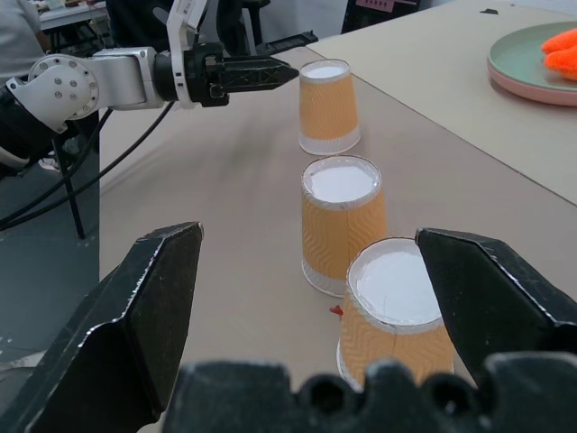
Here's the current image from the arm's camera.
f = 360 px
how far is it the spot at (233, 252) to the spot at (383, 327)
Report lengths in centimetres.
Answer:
My estimate is 18.9 cm.
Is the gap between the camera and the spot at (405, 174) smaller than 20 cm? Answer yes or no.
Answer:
no
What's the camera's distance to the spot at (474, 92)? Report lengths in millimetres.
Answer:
About 453 mm from the camera.
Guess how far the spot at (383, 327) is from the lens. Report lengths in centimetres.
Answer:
I'd estimate 14.7 cm.
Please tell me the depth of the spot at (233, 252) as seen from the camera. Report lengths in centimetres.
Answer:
About 31.5 cm from the camera.
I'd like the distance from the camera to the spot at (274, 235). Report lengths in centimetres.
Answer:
The camera is 32.2 cm from the spot at (274, 235).
